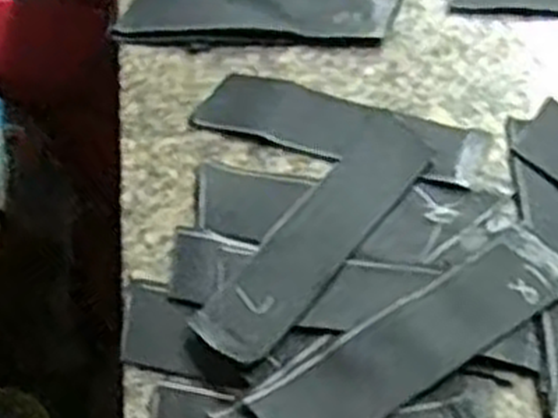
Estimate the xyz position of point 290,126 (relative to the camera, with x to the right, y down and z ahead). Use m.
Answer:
(0.005, -0.033, 0.386)

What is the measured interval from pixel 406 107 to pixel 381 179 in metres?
0.041

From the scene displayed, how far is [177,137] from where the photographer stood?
393 mm

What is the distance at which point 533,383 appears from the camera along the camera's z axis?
323mm

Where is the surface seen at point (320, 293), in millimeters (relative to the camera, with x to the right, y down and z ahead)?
(14, 29, 341)

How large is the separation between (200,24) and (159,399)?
172 mm

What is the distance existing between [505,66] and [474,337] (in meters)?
0.130

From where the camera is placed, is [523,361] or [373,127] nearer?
[523,361]

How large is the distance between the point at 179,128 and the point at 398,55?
0.317 ft

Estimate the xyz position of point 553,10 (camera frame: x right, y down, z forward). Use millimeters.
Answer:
(118, -86, 416)

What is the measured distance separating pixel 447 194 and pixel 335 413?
9.6 centimetres

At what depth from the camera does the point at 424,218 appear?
355 millimetres

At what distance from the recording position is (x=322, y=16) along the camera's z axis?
42.0 cm

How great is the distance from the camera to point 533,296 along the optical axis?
331 mm

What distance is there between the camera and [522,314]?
32.8cm

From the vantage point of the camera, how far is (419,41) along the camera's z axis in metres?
0.410

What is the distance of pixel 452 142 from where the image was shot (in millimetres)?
377

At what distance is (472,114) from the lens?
38.6cm

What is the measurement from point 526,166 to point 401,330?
89 mm
